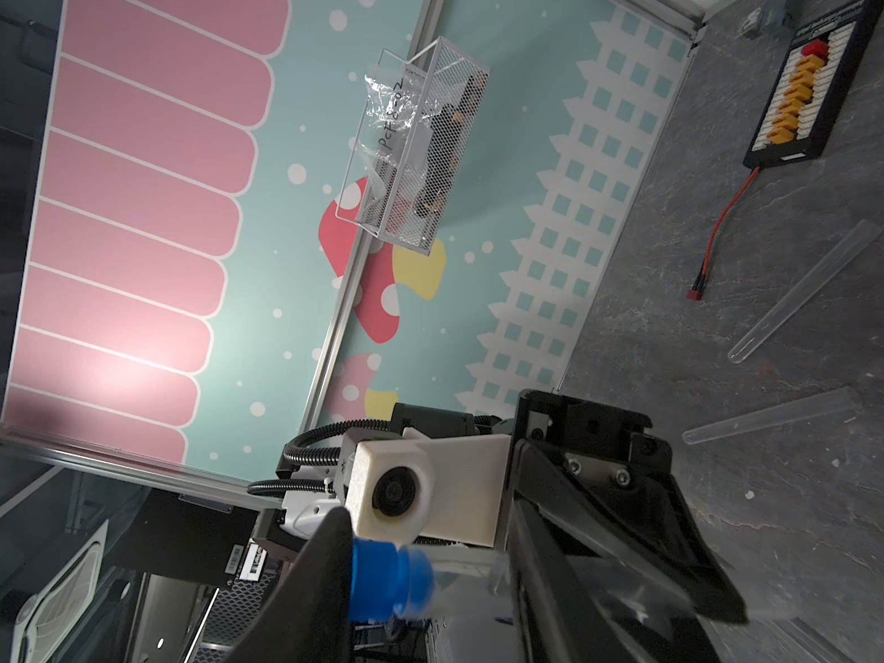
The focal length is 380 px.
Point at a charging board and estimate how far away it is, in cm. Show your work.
Location: (822, 60)
Edges: (781, 68), (845, 95)
Size in the image = √((845 - 781)² + (95 - 68)²) = 69 px
Actual size ≈ 7.2 cm
Depth = focal length · actual size / size in the image = 380 · 7.2 / 69 = 39.7 cm
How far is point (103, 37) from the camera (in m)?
0.566
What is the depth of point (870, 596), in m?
0.260
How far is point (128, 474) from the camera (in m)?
0.703
